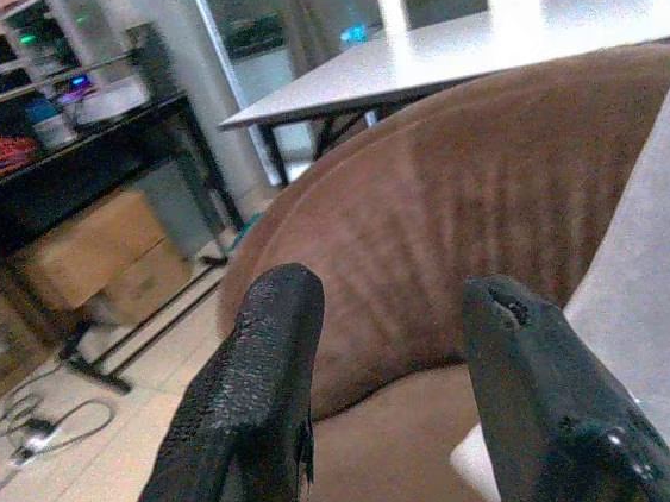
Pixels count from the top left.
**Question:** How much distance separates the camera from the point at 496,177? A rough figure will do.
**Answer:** Looks like 57 cm.

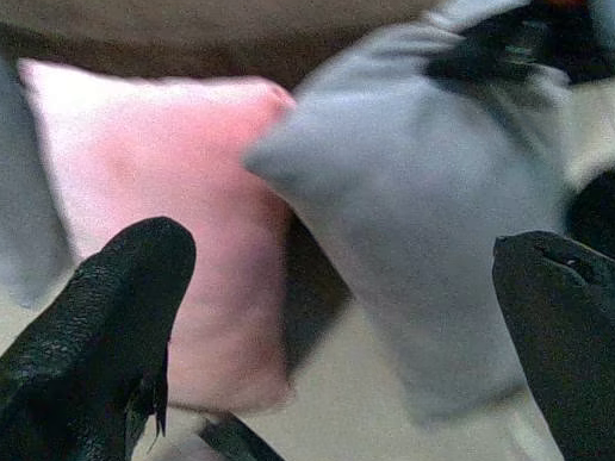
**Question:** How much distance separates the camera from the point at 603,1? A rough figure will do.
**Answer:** Looks like 20 cm.

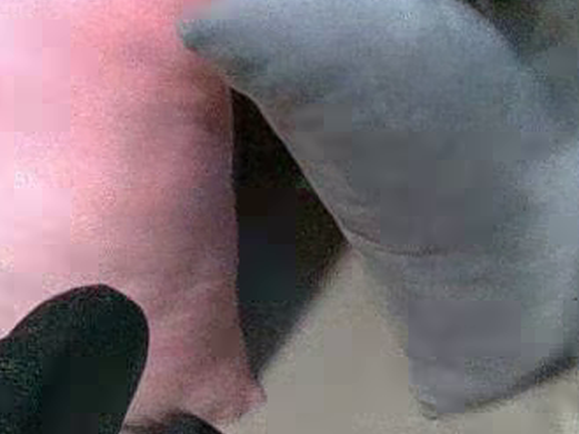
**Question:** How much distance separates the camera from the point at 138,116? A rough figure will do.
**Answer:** Looks like 41 cm.

